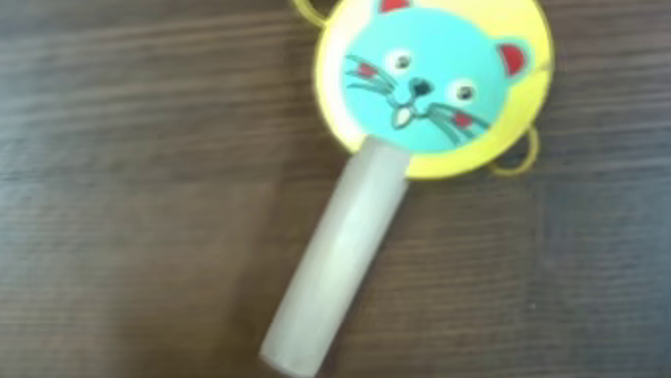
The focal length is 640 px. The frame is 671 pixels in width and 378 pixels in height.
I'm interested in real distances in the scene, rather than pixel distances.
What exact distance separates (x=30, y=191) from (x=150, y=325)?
0.152 feet

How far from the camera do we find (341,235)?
15.3 centimetres

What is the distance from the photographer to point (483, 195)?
0.173m

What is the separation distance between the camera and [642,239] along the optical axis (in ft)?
0.594

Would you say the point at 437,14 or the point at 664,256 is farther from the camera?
the point at 664,256

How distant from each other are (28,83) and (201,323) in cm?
7.5

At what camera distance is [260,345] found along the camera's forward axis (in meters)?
0.164

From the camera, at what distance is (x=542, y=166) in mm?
176

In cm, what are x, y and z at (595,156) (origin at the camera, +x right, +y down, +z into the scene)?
(6.5, -0.8, 17.8)

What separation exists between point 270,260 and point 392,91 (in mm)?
51

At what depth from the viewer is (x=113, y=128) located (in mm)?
156

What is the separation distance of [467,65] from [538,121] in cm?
3.4

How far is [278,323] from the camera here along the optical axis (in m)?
0.153

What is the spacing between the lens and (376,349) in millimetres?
169

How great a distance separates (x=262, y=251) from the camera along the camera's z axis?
16.3 centimetres

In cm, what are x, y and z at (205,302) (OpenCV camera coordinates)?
(-3.4, 2.9, 16.1)

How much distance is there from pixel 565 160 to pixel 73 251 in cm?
12.9

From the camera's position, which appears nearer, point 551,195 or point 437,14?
point 437,14

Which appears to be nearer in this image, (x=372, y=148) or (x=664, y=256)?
(x=372, y=148)

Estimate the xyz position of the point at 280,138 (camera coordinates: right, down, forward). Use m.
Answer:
(-0.015, -0.013, 0.164)
